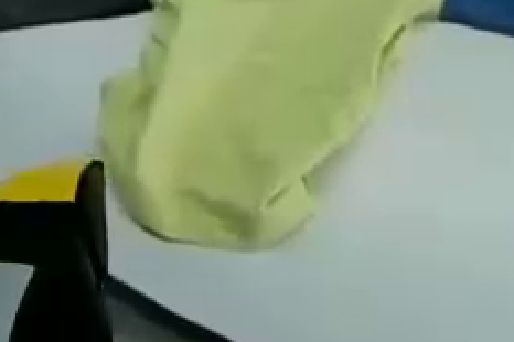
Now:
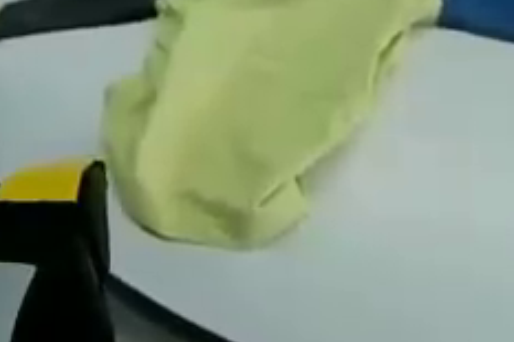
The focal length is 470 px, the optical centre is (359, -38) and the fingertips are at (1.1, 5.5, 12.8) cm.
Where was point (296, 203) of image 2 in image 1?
[303, 203]
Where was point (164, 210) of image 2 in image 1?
[166, 210]
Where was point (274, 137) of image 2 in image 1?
[279, 134]
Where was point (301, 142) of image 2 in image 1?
[306, 139]
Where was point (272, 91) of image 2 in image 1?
[273, 86]
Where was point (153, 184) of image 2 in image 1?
[153, 182]
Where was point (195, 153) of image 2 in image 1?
[196, 150]
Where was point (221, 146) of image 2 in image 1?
[224, 144]
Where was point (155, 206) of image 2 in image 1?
[156, 206]
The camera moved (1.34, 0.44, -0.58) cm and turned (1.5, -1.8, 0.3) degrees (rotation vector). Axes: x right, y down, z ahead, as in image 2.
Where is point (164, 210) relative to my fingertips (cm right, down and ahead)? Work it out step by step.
Match in image 1: (166, 210)
Lens distortion: too large to triangulate
Depth by eye ≈ 28.4 cm
Right of the camera ≈ -14.1 cm
Down from the camera ≈ 18.0 cm
Offset = (right, down, depth) − fingertips = (-14.1, 18.0, 28.4) − (1.1, 5.5, 12.8) = (-15.2, 12.5, 15.6) cm
Between the fingers? no
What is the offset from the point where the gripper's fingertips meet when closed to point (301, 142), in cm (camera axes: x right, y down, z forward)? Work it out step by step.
Match in image 1: (306, 139)
Lens distortion: too large to triangulate
Depth by eye ≈ 31.2 cm
Right of the camera ≈ -4.1 cm
Down from the camera ≈ 12.7 cm
Offset = (right, down, depth) − fingertips = (-4.1, 12.7, 31.2) − (1.1, 5.5, 12.8) = (-5.2, 7.2, 18.4) cm
Between the fingers? no
